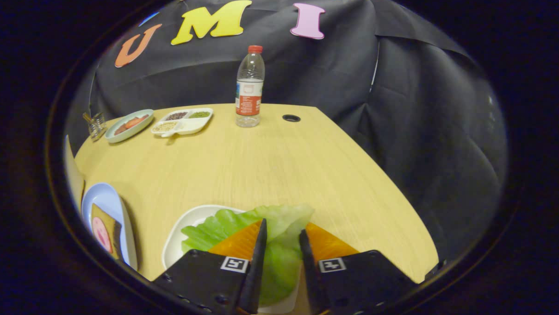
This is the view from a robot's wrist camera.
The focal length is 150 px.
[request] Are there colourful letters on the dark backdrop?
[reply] Yes, there are colourful letters on the dark backdrop.
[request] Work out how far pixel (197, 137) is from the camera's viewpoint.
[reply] ~31.4 cm
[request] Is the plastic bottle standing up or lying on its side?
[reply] Standing upright
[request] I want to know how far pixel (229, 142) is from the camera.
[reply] ~30.8 cm
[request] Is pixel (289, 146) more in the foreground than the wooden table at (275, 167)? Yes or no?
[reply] No
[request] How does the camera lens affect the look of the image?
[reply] The wide fisheye-style lens bends straight lines and leaves dark, rounded edges around the view.
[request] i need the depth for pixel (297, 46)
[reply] ~50.1 cm
